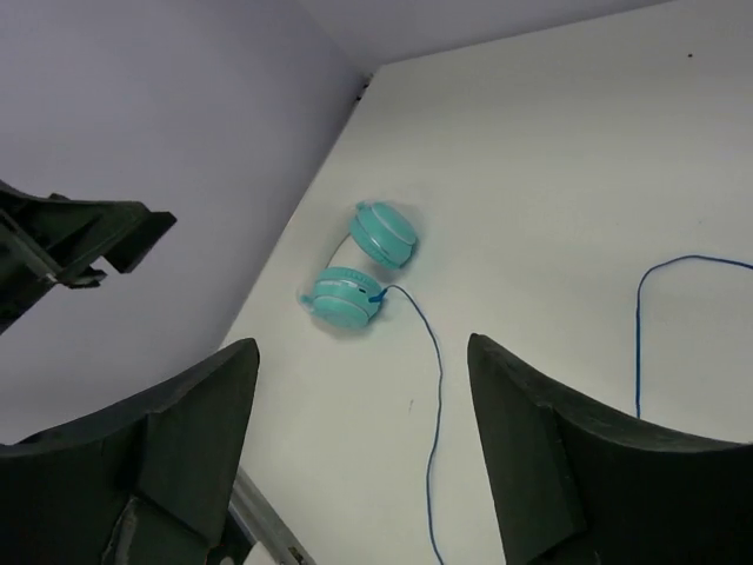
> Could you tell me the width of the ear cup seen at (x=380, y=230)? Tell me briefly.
In reality, the ear cup seen at (x=380, y=230) is 0.060 meters wide.
